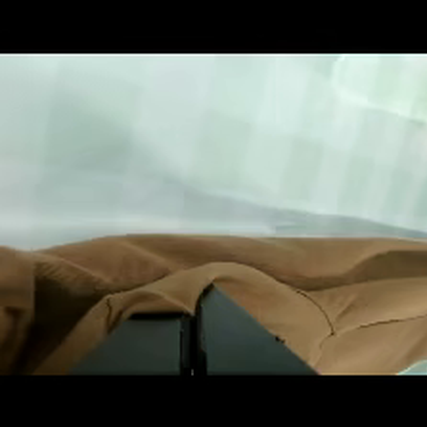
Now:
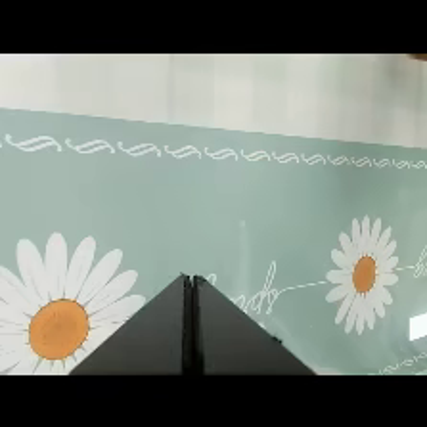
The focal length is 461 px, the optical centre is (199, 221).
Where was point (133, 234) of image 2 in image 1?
out of view
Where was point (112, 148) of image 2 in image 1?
out of view
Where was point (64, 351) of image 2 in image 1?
out of view
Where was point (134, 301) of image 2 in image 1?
out of view
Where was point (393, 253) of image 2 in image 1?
out of view
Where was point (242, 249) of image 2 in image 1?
out of view
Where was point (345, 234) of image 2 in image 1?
out of view
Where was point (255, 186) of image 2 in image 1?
out of view
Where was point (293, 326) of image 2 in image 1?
out of view
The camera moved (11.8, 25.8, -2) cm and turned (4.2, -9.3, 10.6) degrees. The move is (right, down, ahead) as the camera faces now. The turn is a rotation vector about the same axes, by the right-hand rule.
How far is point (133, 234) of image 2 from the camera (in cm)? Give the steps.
Same point in image 1: out of view, so can't triangulate
Depth by eye ≈ 31.0 cm
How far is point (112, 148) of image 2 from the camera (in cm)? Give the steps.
Same point in image 1: out of view, so can't triangulate
Depth by eye ≈ 29.6 cm
